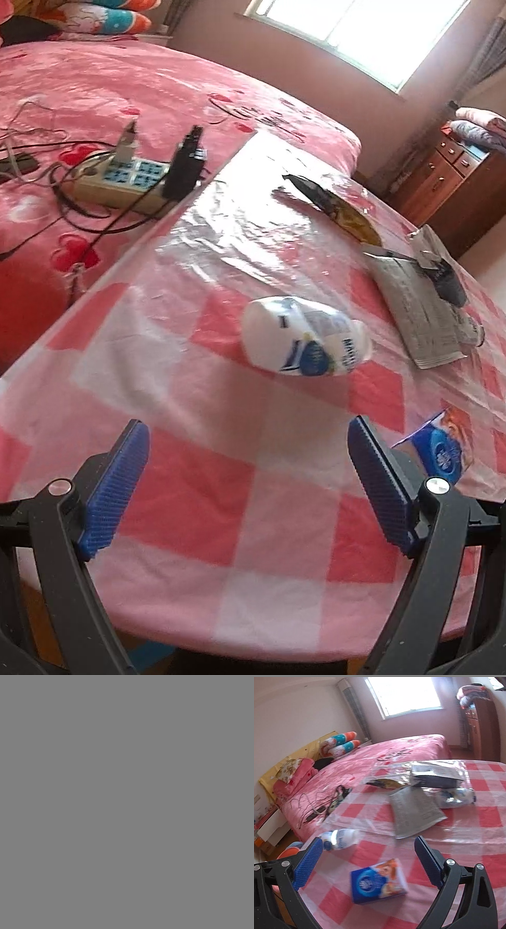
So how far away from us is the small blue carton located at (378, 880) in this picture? 0.13 metres
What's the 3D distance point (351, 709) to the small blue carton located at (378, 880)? 3.38 metres
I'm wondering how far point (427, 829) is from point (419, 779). 0.11 metres
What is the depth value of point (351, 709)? 2.30 metres
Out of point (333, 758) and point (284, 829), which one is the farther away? point (333, 758)
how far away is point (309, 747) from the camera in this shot 1.82 metres
